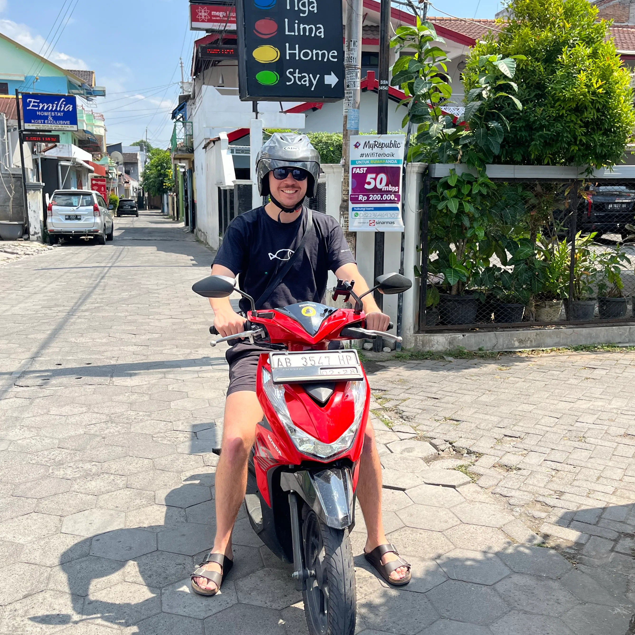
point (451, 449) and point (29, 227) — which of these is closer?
point (451, 449)

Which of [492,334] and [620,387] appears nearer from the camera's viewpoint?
[620,387]

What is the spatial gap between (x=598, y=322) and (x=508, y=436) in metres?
3.29

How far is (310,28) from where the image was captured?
25.4ft

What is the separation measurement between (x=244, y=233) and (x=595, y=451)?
2843 mm

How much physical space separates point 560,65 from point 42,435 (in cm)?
574

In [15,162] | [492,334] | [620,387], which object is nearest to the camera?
[620,387]

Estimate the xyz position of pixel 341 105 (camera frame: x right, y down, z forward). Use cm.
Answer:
(66, -589, 1836)

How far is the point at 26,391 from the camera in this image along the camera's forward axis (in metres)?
5.49

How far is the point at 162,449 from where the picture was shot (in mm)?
4375

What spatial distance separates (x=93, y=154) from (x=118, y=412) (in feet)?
162

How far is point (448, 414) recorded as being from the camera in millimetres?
5102

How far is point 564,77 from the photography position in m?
6.42

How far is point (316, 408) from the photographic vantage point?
240 centimetres

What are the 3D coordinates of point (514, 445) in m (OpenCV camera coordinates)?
(1.35, 0.88, 4.52)

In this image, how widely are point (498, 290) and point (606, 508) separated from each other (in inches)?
150

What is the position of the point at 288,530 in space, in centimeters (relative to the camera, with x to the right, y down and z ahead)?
(-12, 89, 272)

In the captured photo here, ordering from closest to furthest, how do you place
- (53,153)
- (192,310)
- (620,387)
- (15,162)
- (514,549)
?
(514,549) < (620,387) < (192,310) < (15,162) < (53,153)

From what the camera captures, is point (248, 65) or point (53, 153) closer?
point (248, 65)

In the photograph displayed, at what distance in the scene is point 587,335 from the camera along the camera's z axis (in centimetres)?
725

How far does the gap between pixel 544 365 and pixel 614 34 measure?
2182cm

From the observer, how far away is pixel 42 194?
2091cm

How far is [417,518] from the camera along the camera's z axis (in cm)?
355
